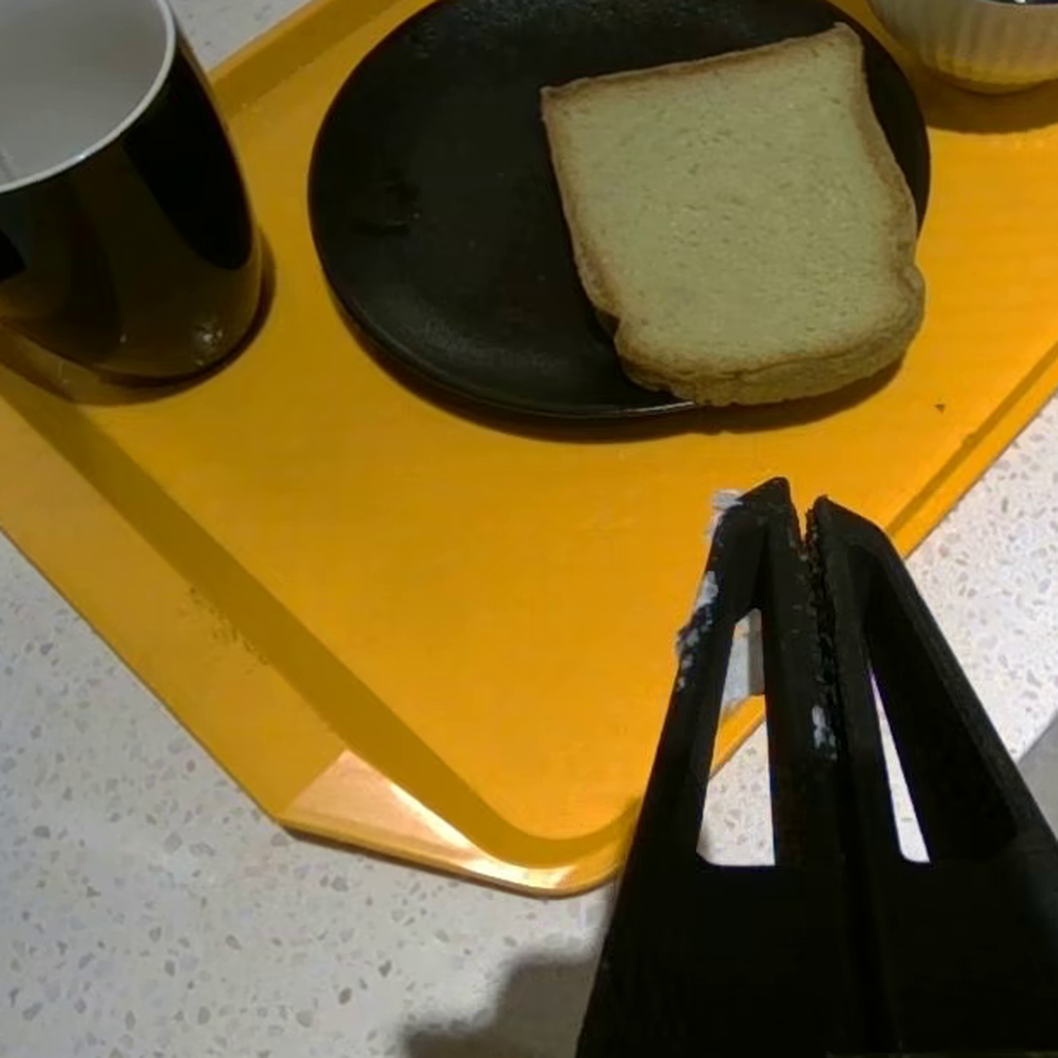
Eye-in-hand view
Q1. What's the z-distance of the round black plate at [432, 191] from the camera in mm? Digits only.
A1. 372

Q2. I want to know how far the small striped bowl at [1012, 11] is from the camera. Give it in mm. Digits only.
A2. 338

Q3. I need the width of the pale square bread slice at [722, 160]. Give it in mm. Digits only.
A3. 102

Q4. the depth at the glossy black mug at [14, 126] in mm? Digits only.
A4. 320

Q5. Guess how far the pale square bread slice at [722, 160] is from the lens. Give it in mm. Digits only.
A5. 356

